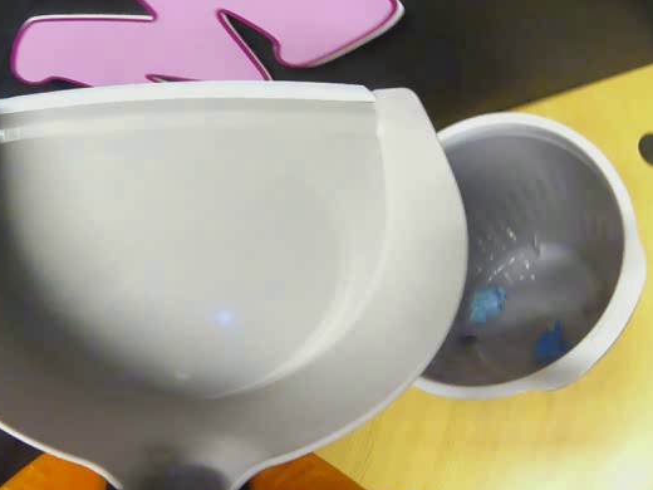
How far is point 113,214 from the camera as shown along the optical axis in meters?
0.130

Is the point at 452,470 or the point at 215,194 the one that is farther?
the point at 452,470

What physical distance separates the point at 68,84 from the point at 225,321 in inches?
17.88

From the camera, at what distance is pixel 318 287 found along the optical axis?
0.151 m

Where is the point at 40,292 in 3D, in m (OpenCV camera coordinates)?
(-0.102, 0.021, 0.118)

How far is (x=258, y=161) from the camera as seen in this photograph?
145 millimetres

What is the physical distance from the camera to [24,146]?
0.117 m

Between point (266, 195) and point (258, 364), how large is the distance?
71 millimetres

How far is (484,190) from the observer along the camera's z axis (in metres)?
0.412

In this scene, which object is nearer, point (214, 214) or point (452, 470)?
point (214, 214)

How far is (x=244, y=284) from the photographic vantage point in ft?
0.470

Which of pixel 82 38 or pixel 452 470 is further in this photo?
pixel 452 470

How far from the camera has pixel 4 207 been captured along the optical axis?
115 millimetres

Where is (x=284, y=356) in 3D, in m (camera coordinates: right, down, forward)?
(-0.013, 0.046, 0.143)

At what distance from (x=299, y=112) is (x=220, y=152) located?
0.036m

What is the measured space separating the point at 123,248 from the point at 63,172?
4.1cm

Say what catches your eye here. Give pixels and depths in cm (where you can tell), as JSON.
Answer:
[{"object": "white garbage bin", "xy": [604, 329]}, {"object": "grey dustpan", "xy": [183, 254], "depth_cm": 13.7}]

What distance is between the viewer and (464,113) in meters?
0.521
